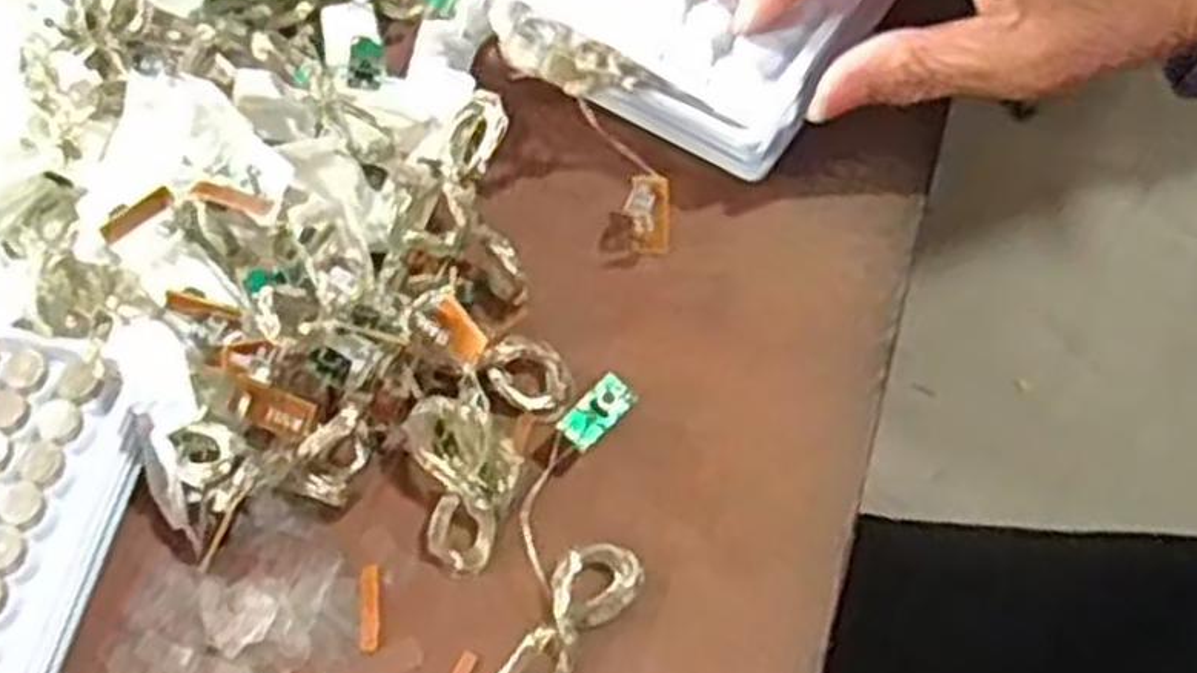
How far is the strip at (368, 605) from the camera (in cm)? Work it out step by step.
Edges: (370, 564), (369, 656)
Actual size ~ 2.3 cm
Size in pixels = sqrt((370 - 369)**2 + (656 - 564)**2) = 92 px
Focal length ~ 1240 px
Distance from the camera = focal length * actual size / size in pixels = 1240 * 2.3 / 92 = 31.0 cm
